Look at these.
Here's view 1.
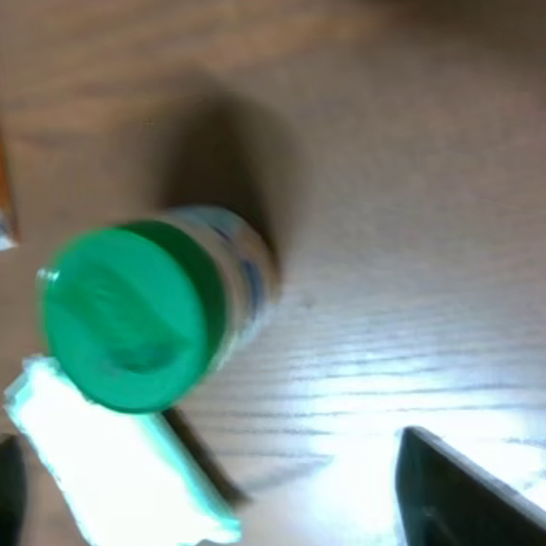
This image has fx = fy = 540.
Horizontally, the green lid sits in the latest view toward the left.
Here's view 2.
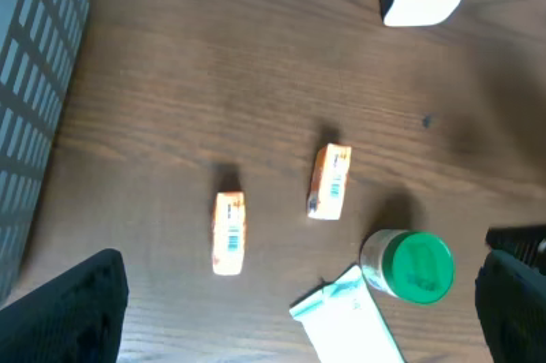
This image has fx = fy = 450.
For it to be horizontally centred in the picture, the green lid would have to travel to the left.
